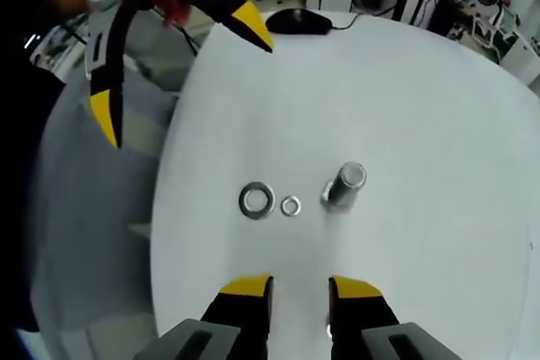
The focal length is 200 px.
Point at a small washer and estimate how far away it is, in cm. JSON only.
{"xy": [256, 185], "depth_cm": 19.9}
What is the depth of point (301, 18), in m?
0.246
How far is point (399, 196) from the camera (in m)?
0.189
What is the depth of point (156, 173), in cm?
22.1
